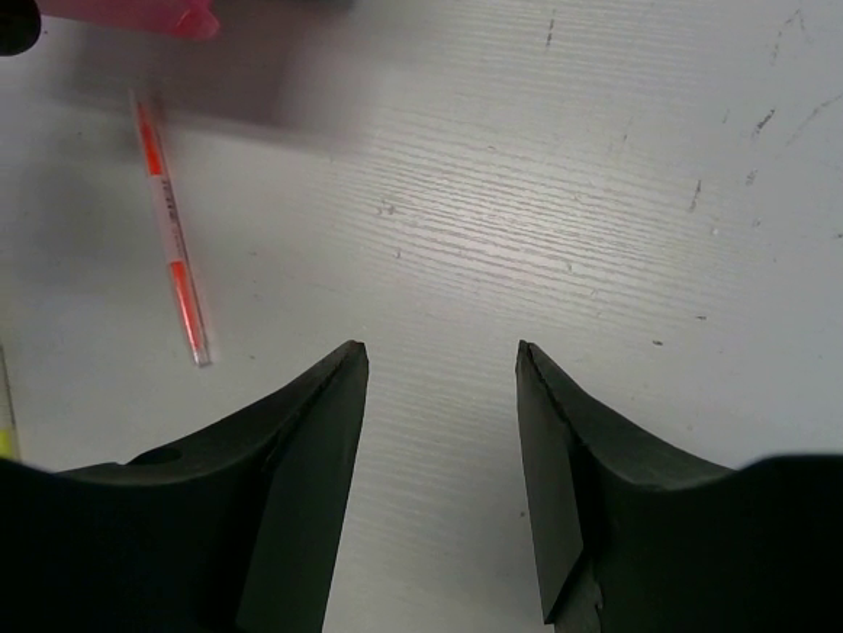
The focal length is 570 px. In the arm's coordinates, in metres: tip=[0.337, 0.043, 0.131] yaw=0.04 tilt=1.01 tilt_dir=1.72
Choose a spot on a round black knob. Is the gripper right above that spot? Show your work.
Round black knob: at (23, 19)
Spot straight below the gripper: (495, 358)
Gap right in the image ≈ -0.170 m
Gap up in the image ≈ 0.127 m
Image right, in the arm's axes = (cos(yaw), sin(yaw)) = (cos(0.04), sin(0.04)) = (0.999, 0.040)
Image up, in the arm's axes = (-sin(yaw), cos(yaw)) = (-0.040, 0.999)
Move = gap right × image right + gap up × image up = -0.170 × (0.999, 0.040) + 0.127 × (-0.040, 0.999) = (-0.175, 0.120) m
Goal = tip + move = (0.337, 0.043) + (-0.175, 0.120) = (0.162, 0.163) m
Distance to move = √((-0.175)² + 0.120²) = 0.212 m
Lined up (within 0.02 m)? 0.212 ≥ 0.02, so no
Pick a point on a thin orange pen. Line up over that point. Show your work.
Thin orange pen: at (160, 179)
Spot straight below the gripper: (495, 358)
Gap right in the image ≈ -0.180 m
Gap up in the image ≈ 0.093 m
Image right, in the arm's axes = (cos(yaw), sin(yaw)) = (cos(0.04), sin(0.04)) = (0.999, 0.040)
Image up, in the arm's axes = (-sin(yaw), cos(yaw)) = (-0.040, 0.999)
Move = gap right × image right + gap up × image up = -0.180 × (0.999, 0.040) + 0.093 × (-0.040, 0.999) = (-0.184, 0.086) m
Goal = tip + move = (0.337, 0.043) + (-0.184, 0.086) = (0.153, 0.129) m
Distance to move = √((-0.184)² + 0.086²) = 0.203 m
Lined up to begin with (within 0.02 m)? 0.203 ≥ 0.02, so no
